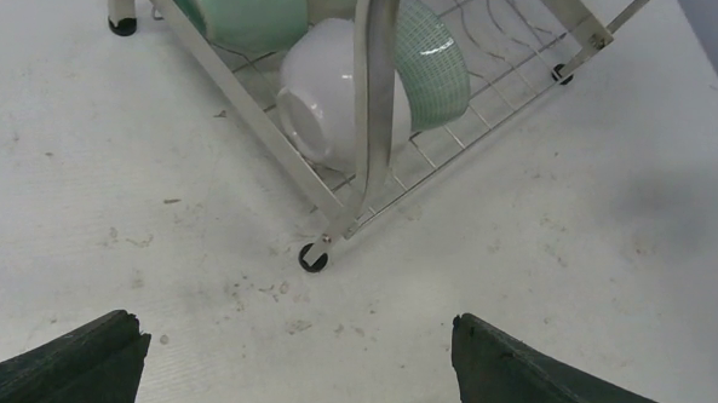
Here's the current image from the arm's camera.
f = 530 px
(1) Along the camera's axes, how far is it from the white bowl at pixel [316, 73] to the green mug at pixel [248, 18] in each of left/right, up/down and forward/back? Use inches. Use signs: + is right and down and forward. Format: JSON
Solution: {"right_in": -2, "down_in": -2, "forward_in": 1}
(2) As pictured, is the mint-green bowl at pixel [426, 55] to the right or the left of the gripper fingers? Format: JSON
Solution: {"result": "right"}
